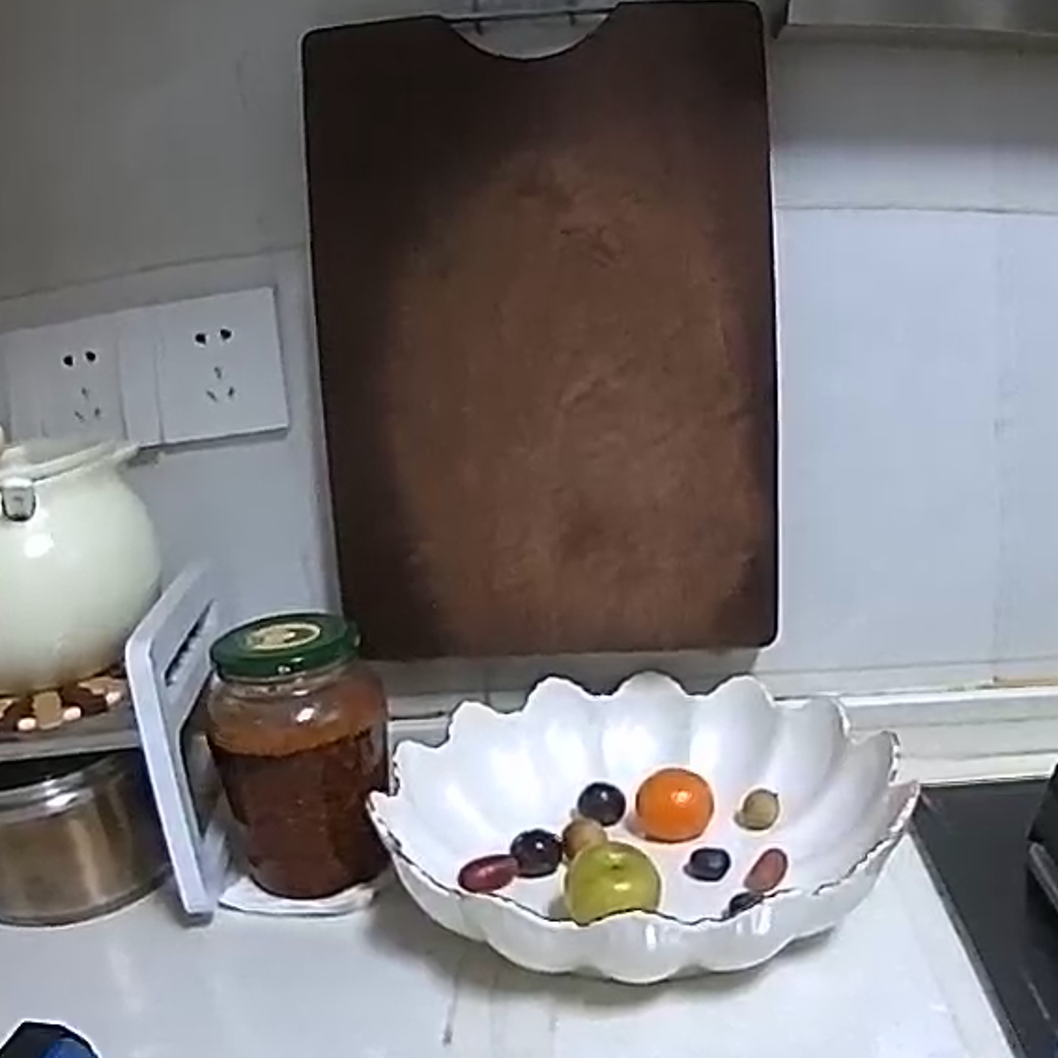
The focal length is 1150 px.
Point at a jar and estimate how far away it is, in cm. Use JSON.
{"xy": [296, 752], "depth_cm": 58.5}
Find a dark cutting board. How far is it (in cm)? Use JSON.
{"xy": [554, 331], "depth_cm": 63.0}
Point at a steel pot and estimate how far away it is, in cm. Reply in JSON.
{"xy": [36, 843], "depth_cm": 58.8}
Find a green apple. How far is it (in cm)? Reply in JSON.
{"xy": [614, 879], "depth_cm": 54.3}
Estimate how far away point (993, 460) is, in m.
0.680
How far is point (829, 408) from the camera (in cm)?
67.1
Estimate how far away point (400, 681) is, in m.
0.747
